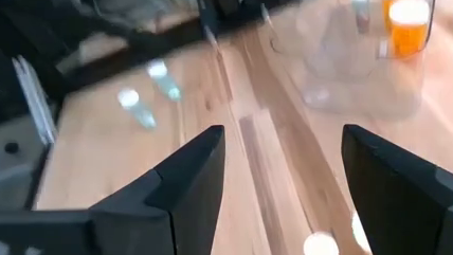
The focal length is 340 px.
Input: Is the white-capped bottle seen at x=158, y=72 past the 300 millimeters mark from the gripper's fingertips when measured in a straight line?
Output: Yes.
Input: In the picture, would the white-capped bottle be moved right or left to get to the white cap seen at x=320, y=248?
Output: right
Input: When the white-capped bottle is the comparison point, does the white cap seen at x=320, y=248 sit farther from the camera or closer to it?
Output: closer
Input: Should the gripper move down or up in the image to line up with the white cap seen at x=320, y=248?
Output: down
